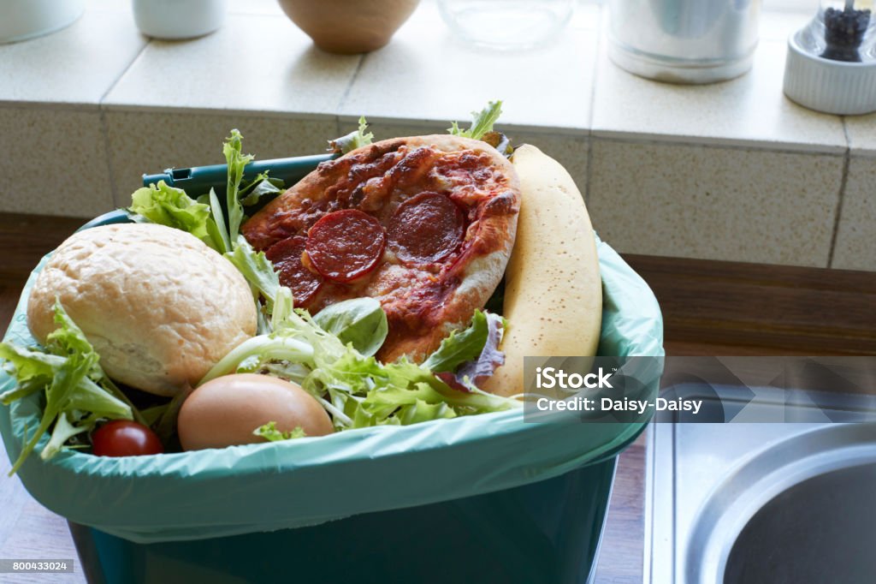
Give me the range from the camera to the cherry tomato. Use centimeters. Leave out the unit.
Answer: 59.6
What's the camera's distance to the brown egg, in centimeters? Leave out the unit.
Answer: 59.8
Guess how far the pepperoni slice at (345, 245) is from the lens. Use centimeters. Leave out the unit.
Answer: 69.4
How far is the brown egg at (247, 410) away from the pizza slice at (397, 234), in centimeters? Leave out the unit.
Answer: 13.2
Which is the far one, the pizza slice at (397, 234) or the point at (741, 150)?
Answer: point at (741, 150)
